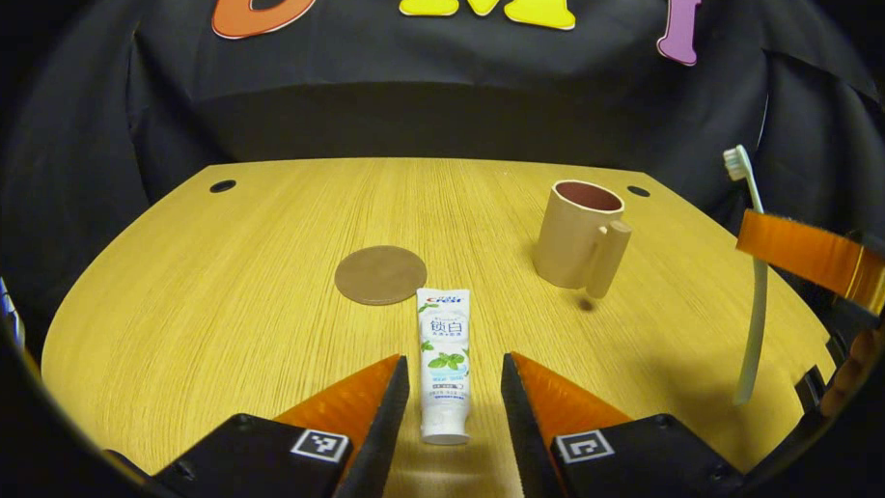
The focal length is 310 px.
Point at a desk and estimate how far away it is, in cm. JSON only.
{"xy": [234, 316], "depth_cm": 21.9}
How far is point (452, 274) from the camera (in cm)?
31.1
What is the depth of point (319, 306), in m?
0.253
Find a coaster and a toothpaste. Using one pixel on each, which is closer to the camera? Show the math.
Coaster: pixel (380, 274), depth: about 29.6 cm
Toothpaste: pixel (443, 364), depth: about 18.2 cm
Depths: 18.2 < 29.6
Closer: toothpaste
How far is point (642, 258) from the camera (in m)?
0.373
